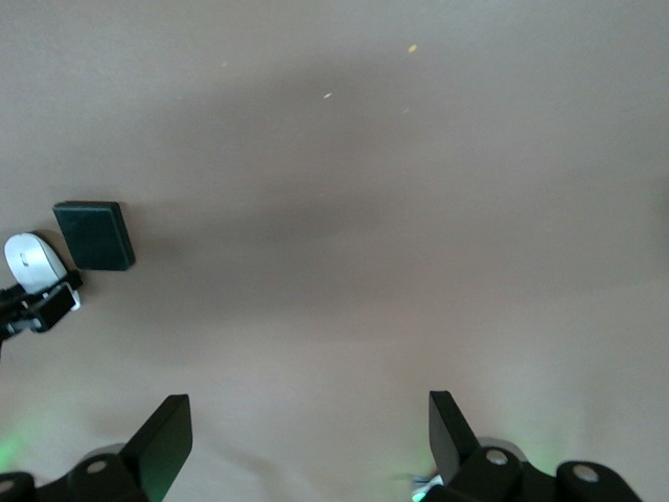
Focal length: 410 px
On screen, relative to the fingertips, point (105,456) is lower.
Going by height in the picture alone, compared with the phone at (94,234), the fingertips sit lower.
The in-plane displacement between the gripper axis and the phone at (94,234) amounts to 25.9 centimetres to the left and 4.6 centimetres up.
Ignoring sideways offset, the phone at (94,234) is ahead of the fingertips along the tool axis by 29.8 centimetres.
